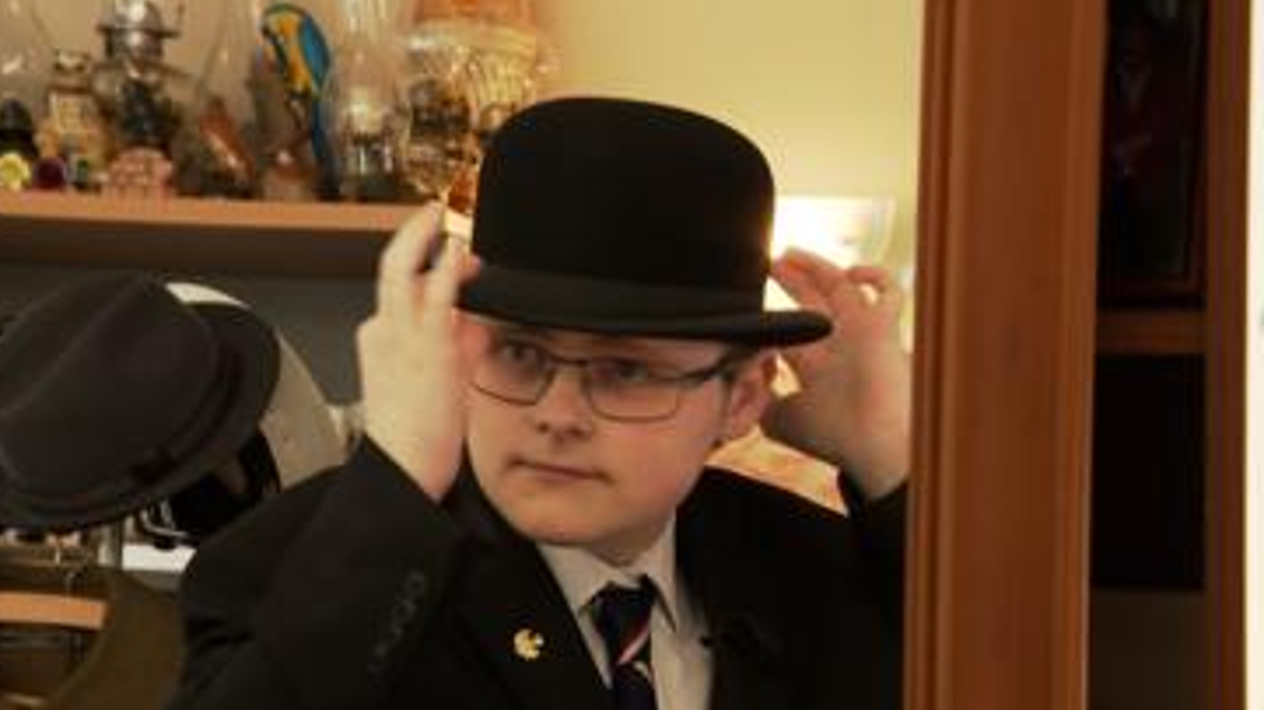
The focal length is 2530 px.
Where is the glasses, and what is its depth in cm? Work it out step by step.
Pixel: (596, 379)
Endpoints: (477, 368), (730, 372)
Apparent size = sqrt((730 - 477)^2 + (372 - 368)^2) = 253 px
Physical size ≈ 19.0 cm
Depth = focal length * physical size / apparent size = 2530 * 19.0 / 253 = 190.0 cm
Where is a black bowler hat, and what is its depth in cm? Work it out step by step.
Pixel: (628, 225)
Endpoints: (477, 187), (828, 323)
Apparent size = sqrt((828 - 477)^2 + (323 - 187)^2) = 376 px
Physical size ≈ 28.2 cm
Depth = focal length * physical size / apparent size = 2530 * 28.2 / 376 = 189.8 cm
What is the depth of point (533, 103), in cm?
191.4
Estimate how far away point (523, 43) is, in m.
1.93
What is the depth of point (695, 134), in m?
1.90
